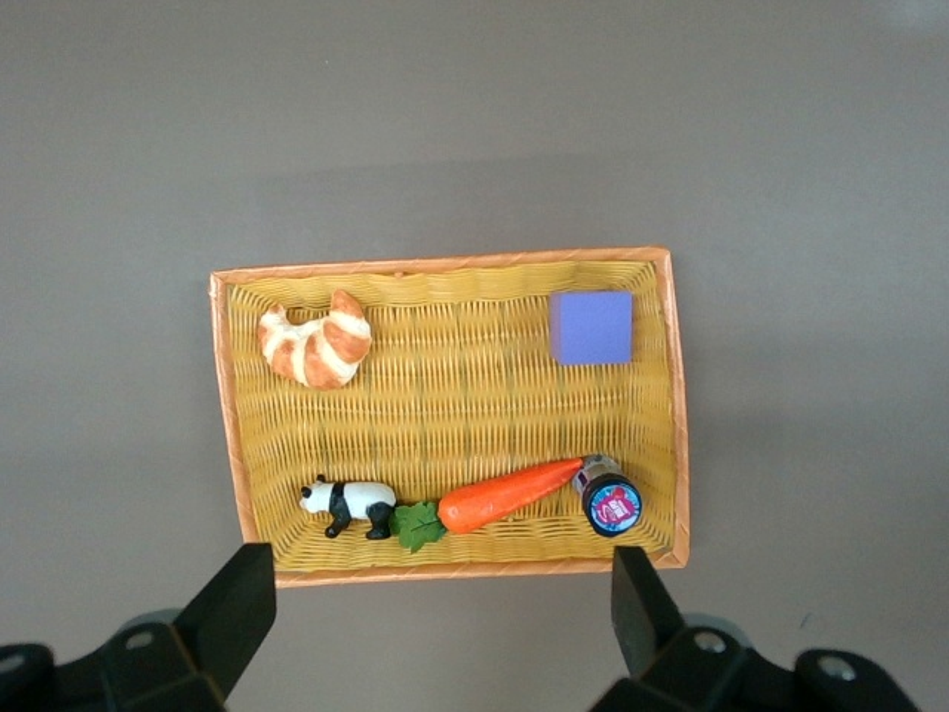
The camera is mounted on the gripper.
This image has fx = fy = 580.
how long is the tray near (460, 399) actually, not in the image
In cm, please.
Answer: Measured along its longest side, the tray near (460, 399) is about 39.4 cm.
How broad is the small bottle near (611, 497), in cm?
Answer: The breadth of the small bottle near (611, 497) is about 4.3 cm.
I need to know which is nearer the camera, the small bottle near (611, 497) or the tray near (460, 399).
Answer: Of the tray near (460, 399) and the small bottle near (611, 497), the one nearer the lens is the small bottle.
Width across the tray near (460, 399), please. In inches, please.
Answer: The real-world width of the tray near (460, 399) is close to 10.9 in.
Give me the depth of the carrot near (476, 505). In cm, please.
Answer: Looking through the camera, the carrot near (476, 505) is about 53.3 cm away.
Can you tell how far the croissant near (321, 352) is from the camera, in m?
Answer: The range from the camera to the croissant near (321, 352) is 0.504 m.
